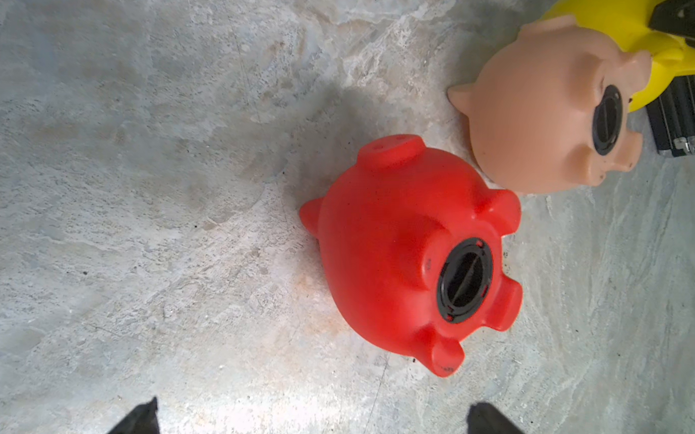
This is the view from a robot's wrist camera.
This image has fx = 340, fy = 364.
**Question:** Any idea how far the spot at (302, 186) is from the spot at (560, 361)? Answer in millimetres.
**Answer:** Estimated: 330 millimetres.

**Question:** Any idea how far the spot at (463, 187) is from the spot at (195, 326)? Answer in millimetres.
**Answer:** Estimated: 170 millimetres.

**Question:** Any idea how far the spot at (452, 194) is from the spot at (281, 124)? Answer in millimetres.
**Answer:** Estimated: 124 millimetres.

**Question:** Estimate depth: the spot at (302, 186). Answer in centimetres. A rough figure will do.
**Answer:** Roughly 24 centimetres from the viewpoint.

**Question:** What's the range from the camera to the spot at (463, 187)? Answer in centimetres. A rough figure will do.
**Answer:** The spot at (463, 187) sits about 18 centimetres away.

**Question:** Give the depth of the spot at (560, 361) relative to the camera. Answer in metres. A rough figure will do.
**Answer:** The depth is 0.38 metres.

